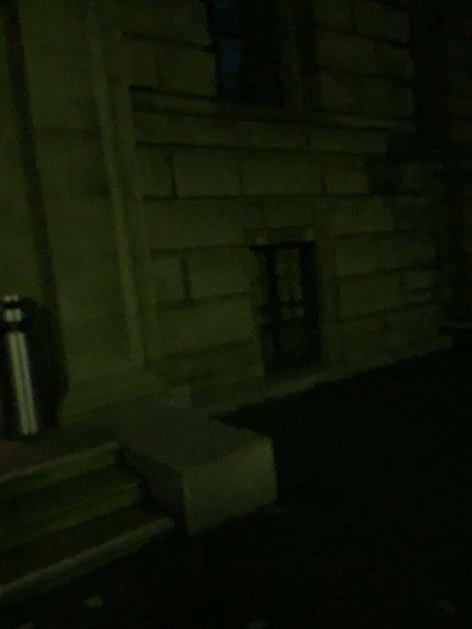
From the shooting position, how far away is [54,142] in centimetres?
422

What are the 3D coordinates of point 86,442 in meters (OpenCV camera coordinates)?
(-1.02, 0.92, 3.65)

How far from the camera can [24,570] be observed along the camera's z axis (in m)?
2.73

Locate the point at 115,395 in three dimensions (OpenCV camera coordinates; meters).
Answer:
(-1.01, 0.75, 4.52)

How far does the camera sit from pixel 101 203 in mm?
4438

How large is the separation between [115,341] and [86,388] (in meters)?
0.49

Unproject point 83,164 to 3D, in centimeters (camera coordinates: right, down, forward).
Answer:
(-123, -116, 434)

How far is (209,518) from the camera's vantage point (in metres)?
3.12

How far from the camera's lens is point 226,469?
10.5 feet

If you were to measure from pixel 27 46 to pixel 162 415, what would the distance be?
9.94 feet

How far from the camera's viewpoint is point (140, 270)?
4.98 m

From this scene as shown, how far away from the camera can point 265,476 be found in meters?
3.38

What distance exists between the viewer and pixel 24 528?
116 inches

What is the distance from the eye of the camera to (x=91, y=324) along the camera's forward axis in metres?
4.38
